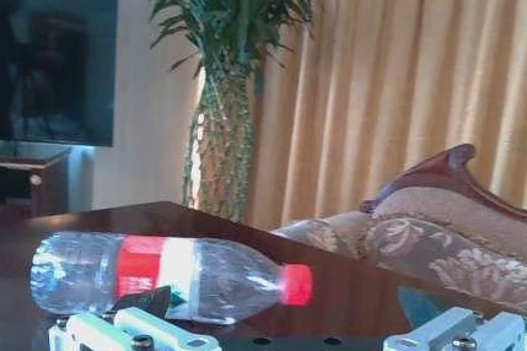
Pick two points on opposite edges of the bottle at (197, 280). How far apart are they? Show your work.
Actual size ≈ 21.3 cm
Edges: (31, 269), (313, 288)
Apparent size = √((313 - 31)² + (288 - 269)²) = 283 px
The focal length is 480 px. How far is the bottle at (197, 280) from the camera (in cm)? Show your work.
Depth = focal length · actual size / apparent size = 480 · 21.3 / 283 = 36.1 cm
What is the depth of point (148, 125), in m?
2.776
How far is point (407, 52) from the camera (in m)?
2.230
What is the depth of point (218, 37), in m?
1.985
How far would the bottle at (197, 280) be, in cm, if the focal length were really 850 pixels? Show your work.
Depth = focal length · actual size / apparent size = 850 · 21.3 / 283 = 64.0 cm
